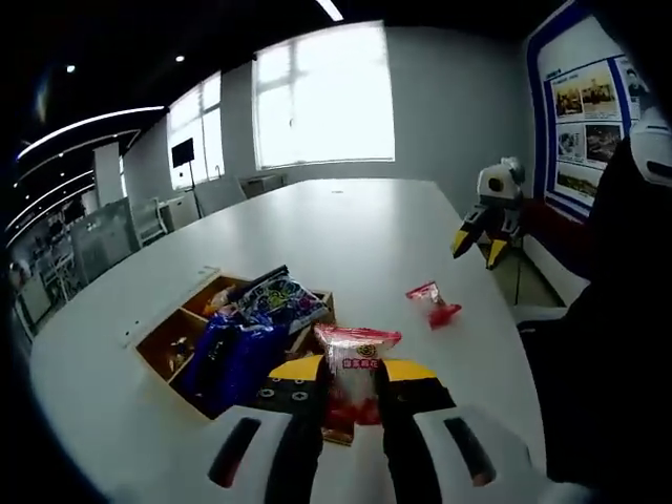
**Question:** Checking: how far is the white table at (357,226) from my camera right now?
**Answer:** It's 63.1 centimeters away.

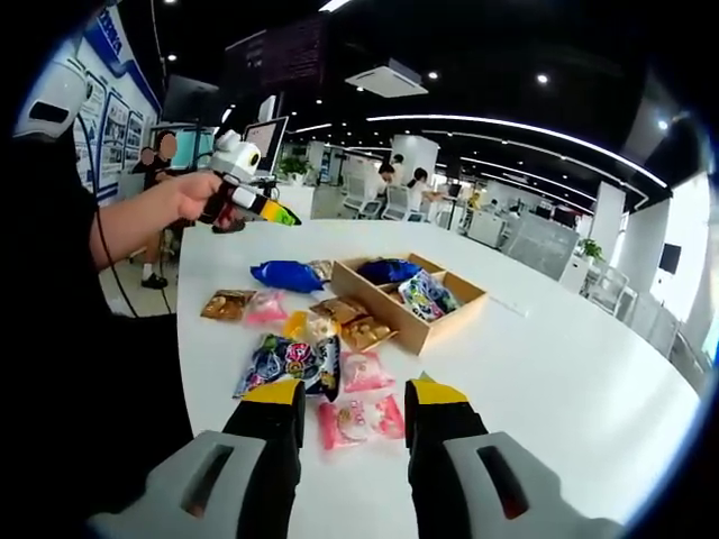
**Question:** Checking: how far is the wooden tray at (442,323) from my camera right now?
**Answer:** It's 27.8 centimeters away.

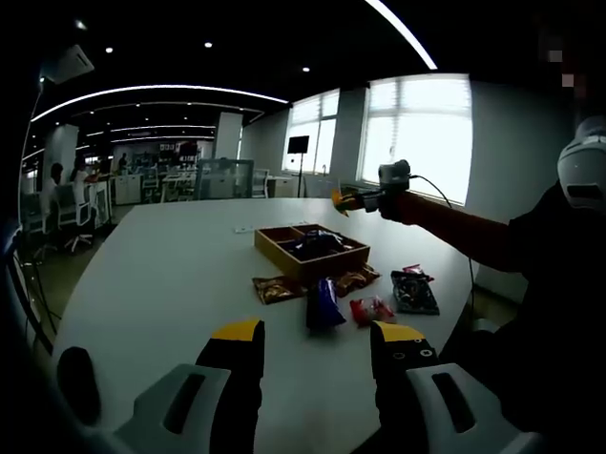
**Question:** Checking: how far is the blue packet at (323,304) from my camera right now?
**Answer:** It's 24.3 centimeters away.

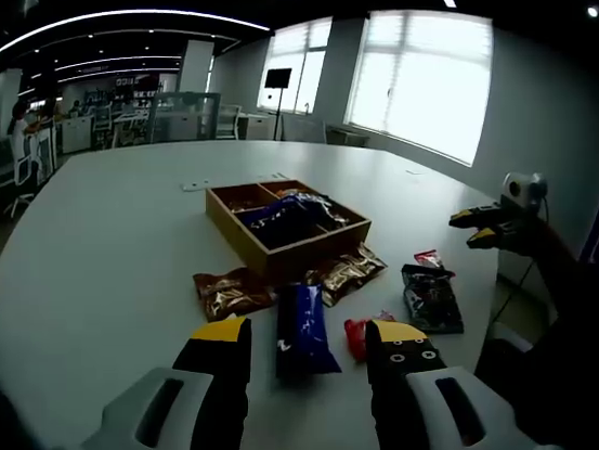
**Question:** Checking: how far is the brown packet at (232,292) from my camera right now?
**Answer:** It's 22.8 centimeters away.

